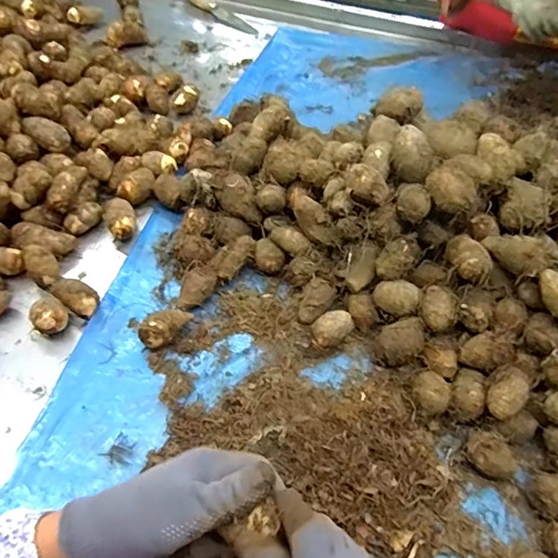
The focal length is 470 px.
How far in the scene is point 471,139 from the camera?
0.52 metres

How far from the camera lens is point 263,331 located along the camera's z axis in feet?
1.71

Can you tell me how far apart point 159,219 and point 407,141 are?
321 millimetres

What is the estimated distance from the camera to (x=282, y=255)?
56.2 centimetres

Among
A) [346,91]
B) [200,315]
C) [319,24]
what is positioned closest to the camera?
[200,315]

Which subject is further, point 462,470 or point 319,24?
point 319,24

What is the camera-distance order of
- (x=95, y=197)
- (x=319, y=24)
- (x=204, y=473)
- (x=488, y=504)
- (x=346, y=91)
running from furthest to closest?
(x=319, y=24), (x=346, y=91), (x=95, y=197), (x=488, y=504), (x=204, y=473)

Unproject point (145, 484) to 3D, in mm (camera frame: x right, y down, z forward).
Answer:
(-89, 137, 305)

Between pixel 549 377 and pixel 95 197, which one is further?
pixel 95 197

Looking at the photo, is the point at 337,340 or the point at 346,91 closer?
the point at 337,340

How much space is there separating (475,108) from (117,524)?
1.774 ft

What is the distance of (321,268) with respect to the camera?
0.54m

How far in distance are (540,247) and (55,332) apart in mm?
494

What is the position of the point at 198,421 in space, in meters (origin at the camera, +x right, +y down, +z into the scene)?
(-0.077, 0.138, 0.444)

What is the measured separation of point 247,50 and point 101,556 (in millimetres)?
863

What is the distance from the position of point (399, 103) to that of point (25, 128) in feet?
1.51

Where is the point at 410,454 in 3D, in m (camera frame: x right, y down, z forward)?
(0.122, 0.165, 0.428)

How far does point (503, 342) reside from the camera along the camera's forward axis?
45.3cm

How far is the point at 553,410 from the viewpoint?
428 millimetres

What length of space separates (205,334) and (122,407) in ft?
0.37

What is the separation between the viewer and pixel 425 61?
909mm

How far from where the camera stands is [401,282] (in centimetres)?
50.3

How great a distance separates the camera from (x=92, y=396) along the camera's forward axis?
0.47m
